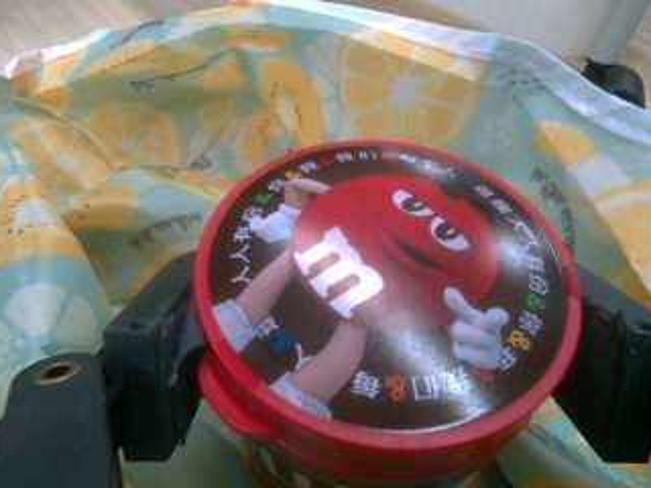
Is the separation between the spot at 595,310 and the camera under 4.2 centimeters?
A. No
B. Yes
A.
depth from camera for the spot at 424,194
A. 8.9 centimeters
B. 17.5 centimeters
A.
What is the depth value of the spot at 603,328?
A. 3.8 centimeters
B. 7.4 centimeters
B.
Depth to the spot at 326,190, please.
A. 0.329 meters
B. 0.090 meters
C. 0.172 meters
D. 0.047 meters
B.
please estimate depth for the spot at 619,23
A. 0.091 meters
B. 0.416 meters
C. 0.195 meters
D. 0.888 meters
C.
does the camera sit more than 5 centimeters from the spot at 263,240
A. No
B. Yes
B.
